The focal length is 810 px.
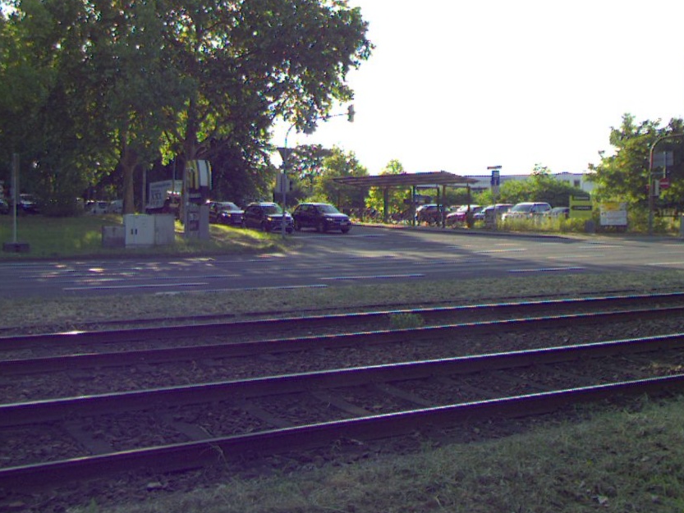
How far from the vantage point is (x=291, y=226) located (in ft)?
150

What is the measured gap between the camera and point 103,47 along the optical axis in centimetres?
3617

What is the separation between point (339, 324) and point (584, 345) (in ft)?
10.6

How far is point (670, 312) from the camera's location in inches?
498

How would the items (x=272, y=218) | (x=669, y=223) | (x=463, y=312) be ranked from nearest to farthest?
1. (x=463, y=312)
2. (x=272, y=218)
3. (x=669, y=223)

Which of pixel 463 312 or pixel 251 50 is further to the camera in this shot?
pixel 251 50

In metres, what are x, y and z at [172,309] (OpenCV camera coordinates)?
(-2.33, 0.69, 10.93)

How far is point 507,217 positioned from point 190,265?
32.1 metres

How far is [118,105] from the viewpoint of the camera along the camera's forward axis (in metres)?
38.1

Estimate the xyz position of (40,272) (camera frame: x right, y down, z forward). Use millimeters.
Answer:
(-7052, 369, 18335)

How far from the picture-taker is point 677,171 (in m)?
51.0

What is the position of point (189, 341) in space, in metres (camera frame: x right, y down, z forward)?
(-1.62, 0.85, 8.43)

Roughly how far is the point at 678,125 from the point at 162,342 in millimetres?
46699

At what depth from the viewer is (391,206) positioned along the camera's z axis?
6352 cm

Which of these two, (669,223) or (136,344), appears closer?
(136,344)

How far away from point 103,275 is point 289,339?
31.3 feet

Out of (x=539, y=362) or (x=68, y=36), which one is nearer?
(x=539, y=362)

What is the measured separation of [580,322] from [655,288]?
15.5 ft

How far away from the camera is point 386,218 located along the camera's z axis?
185 ft

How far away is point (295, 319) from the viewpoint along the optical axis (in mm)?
10930

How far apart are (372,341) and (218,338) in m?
1.84

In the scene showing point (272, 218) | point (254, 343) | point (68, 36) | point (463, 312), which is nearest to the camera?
point (254, 343)

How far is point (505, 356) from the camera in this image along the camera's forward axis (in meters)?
8.50
